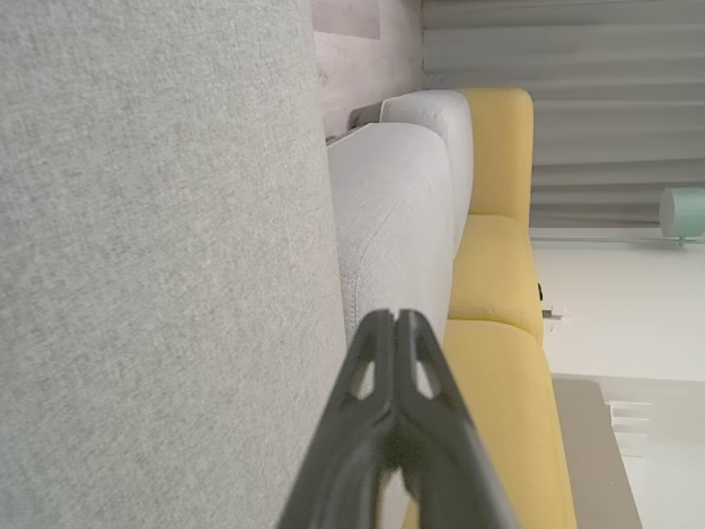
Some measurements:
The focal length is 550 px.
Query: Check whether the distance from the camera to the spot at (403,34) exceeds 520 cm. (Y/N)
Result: N.
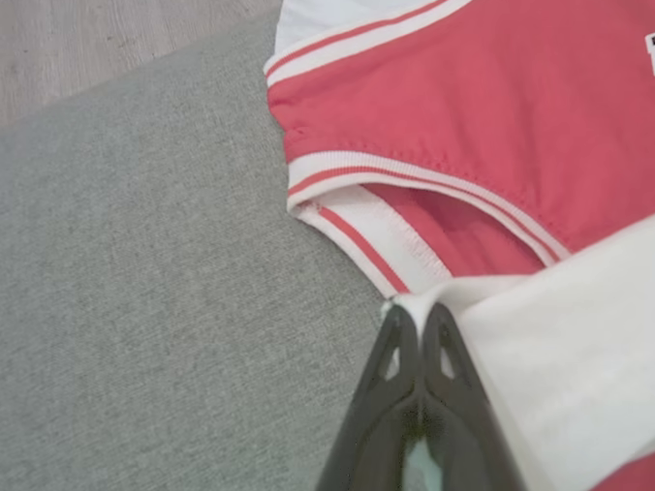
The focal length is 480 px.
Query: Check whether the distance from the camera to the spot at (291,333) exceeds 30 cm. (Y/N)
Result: N.
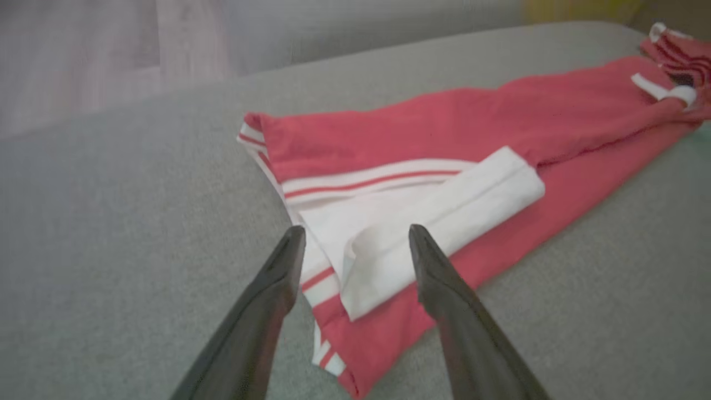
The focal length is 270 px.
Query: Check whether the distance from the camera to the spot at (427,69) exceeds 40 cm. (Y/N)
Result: N.
